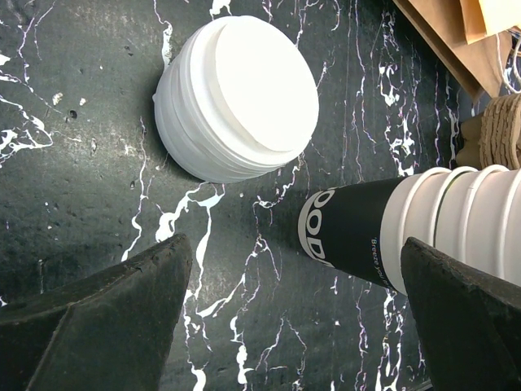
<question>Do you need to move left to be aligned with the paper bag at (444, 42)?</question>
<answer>No.</answer>
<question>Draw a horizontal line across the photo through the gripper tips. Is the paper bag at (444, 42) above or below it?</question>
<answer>Above.</answer>
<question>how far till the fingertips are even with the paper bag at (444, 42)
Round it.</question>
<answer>27 centimetres forward.</answer>
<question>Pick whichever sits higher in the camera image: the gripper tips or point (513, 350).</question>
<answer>The gripper tips.</answer>
